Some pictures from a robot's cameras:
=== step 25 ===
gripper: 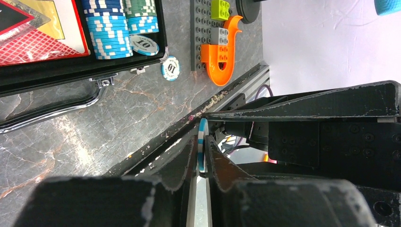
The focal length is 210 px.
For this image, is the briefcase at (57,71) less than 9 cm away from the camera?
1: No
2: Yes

1

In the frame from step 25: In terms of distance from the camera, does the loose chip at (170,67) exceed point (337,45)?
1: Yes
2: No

2

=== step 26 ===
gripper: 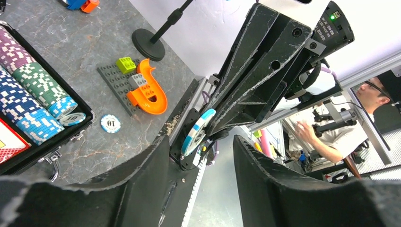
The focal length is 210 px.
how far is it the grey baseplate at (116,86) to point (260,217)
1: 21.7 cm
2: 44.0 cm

2

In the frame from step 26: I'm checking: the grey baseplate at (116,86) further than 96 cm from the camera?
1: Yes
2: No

2

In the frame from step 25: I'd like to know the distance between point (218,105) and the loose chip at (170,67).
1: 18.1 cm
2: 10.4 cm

1

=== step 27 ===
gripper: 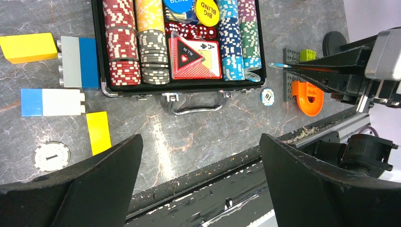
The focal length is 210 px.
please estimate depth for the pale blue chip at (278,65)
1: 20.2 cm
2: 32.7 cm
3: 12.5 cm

2

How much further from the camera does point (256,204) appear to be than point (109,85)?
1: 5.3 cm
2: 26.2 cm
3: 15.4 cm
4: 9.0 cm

3

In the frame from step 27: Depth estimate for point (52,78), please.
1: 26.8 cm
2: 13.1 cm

1

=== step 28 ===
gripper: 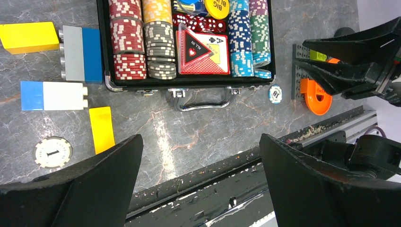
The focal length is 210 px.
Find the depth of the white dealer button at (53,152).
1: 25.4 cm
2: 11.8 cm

1

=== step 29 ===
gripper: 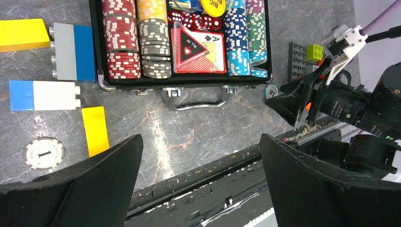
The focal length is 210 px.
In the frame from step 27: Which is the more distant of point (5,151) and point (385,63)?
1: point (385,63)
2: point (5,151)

2

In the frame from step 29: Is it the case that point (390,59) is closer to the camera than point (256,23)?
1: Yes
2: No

2

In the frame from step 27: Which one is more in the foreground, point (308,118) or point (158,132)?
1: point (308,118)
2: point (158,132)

2

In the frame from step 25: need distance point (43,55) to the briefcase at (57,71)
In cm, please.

1.9 cm.

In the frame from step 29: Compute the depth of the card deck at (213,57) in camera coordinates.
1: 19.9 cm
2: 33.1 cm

2

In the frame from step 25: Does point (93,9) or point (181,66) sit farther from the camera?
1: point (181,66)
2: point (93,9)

1

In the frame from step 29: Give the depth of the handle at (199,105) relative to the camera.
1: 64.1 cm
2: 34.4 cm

2

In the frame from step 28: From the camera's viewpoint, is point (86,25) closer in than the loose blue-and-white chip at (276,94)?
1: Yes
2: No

1

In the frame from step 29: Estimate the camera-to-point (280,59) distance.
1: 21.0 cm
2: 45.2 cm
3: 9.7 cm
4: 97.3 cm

2

